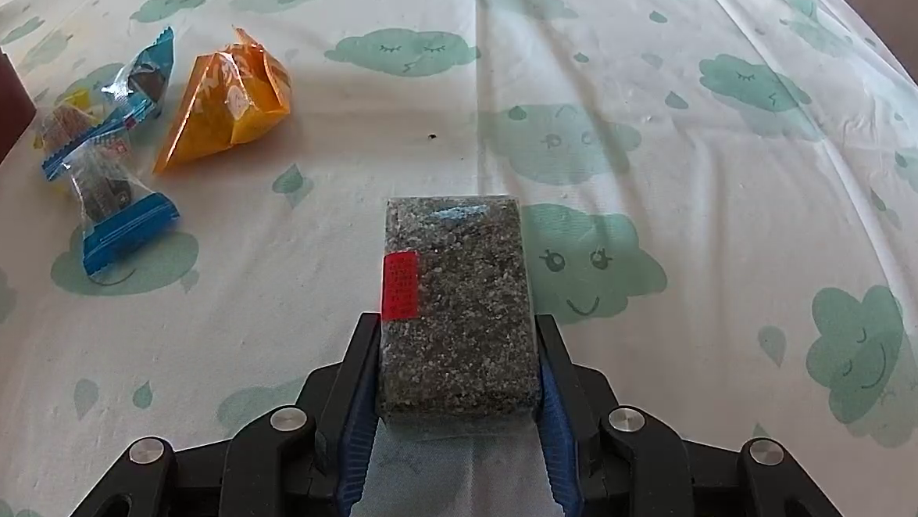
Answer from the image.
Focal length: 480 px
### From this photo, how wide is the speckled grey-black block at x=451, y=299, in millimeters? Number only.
34

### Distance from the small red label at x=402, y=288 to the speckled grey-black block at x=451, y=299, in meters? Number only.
0.012

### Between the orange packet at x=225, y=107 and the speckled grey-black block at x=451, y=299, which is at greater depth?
orange packet

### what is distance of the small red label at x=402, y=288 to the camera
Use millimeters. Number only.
111

